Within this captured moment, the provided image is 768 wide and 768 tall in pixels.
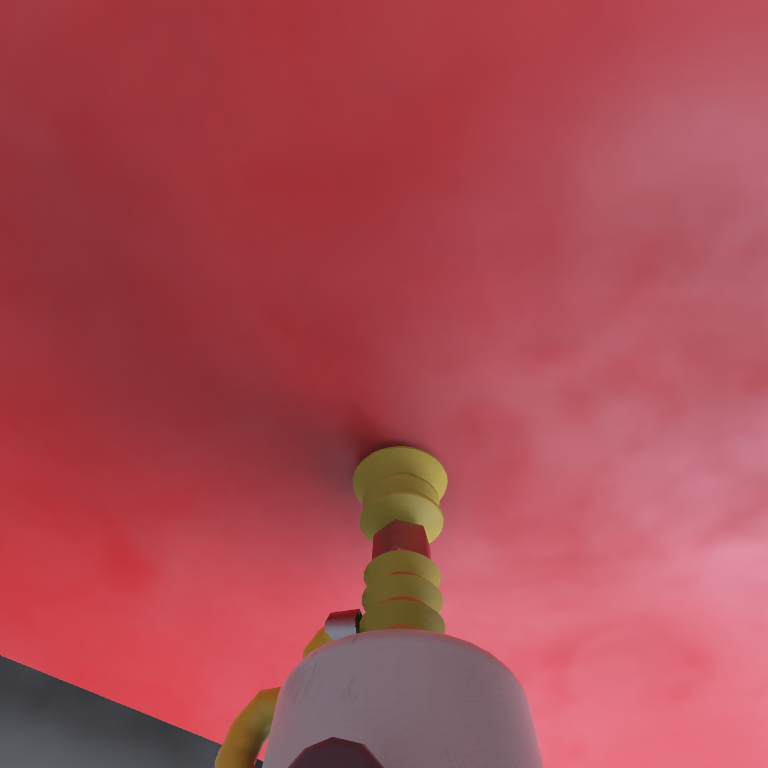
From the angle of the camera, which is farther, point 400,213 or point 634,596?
point 634,596

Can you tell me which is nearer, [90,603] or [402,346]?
[402,346]

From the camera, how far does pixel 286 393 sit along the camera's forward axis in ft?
0.367

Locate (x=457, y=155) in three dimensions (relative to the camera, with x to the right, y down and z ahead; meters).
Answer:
(0.014, -0.044, 0.089)

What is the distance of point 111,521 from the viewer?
133 mm

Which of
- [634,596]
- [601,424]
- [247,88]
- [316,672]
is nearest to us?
[316,672]

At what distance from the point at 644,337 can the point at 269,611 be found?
0.131m

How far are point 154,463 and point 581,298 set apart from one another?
4.51 inches

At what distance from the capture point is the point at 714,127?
84 mm

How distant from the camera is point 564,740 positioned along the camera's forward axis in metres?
0.159

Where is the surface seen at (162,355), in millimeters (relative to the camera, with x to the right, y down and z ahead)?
(-53, -7, 110)

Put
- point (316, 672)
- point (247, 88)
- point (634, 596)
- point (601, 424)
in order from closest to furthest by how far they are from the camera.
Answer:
point (316, 672)
point (247, 88)
point (601, 424)
point (634, 596)

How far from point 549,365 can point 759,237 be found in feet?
0.153

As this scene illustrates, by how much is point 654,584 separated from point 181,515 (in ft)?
0.443

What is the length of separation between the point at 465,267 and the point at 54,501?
131 mm

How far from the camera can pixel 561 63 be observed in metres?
0.082

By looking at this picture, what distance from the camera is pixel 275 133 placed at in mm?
89

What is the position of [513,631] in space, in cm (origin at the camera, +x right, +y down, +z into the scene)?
(4.0, 7.6, 13.9)

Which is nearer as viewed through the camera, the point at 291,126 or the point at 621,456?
the point at 291,126

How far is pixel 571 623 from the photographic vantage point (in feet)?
0.448

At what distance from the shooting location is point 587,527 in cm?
12.2

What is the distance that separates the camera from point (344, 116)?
87 millimetres

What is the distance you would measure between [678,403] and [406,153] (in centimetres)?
8.3
